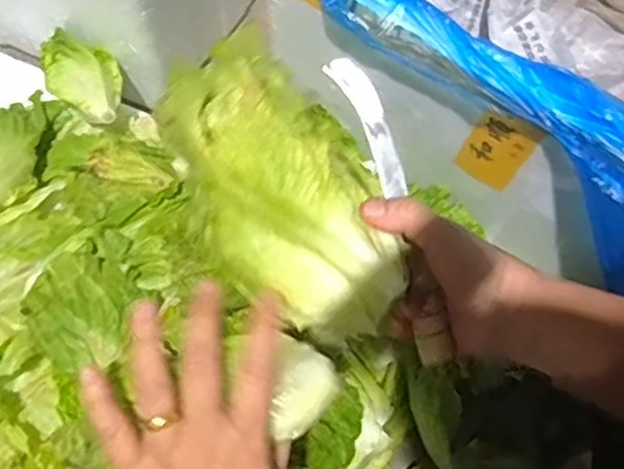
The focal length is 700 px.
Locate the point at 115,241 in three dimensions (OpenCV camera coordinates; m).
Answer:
(-0.165, 0.001, 0.627)

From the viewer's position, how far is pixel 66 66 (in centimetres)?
79.2

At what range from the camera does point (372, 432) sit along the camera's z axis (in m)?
0.682

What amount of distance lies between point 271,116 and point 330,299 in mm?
116

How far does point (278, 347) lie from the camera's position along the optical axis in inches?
16.17

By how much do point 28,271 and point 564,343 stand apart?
0.459 metres

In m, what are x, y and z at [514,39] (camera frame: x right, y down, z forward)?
(0.212, -0.203, 0.690)

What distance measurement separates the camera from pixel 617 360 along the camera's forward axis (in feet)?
1.278

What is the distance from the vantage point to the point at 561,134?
1.876 feet

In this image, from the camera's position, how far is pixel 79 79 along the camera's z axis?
778mm

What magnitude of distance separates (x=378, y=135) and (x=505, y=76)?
0.180 m

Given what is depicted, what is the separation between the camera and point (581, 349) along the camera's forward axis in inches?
15.70

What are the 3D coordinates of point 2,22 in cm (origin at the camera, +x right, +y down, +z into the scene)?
(-38.1, -26.8, 88.1)

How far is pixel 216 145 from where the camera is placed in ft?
1.405

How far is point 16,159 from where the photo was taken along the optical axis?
73.4 cm

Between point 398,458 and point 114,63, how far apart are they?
525 millimetres
